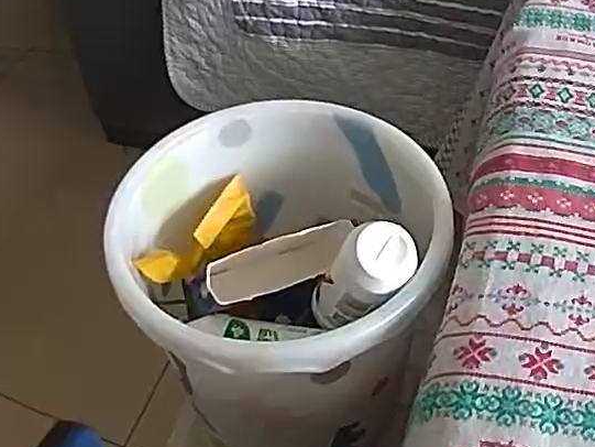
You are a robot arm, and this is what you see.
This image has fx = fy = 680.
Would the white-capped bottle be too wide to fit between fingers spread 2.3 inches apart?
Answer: no
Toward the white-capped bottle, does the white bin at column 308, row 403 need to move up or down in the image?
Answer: up
